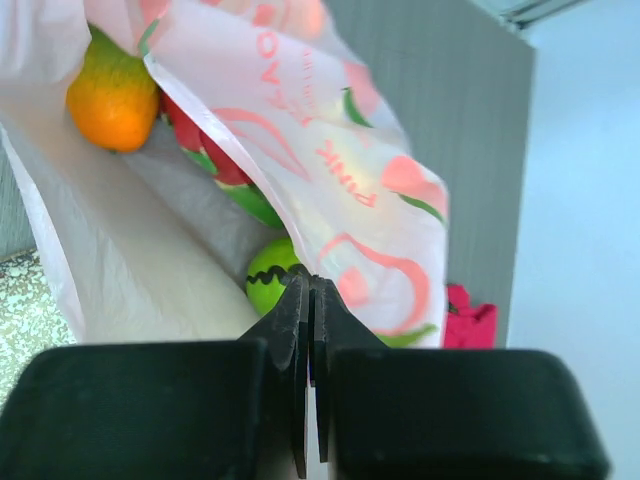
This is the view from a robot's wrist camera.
Between point 342,17 and point 196,189, the one that comes first in depth is point 196,189.
The distance from the camera to the green apple located at 270,284 is 32.8 cm.
Comparing point 537,131 with the orange-green mango located at 111,100, the nearer to the camera is the orange-green mango located at 111,100.
From point 229,283 to the orange-green mango located at 111,100 it is 16.8 cm.
In camera coordinates, point 406,40 has a depth of 48.0 cm.
As for point 173,213 and point 617,357, the farther away is point 617,357.
The distance from the camera to point 229,283 comes out to 34.3 cm.
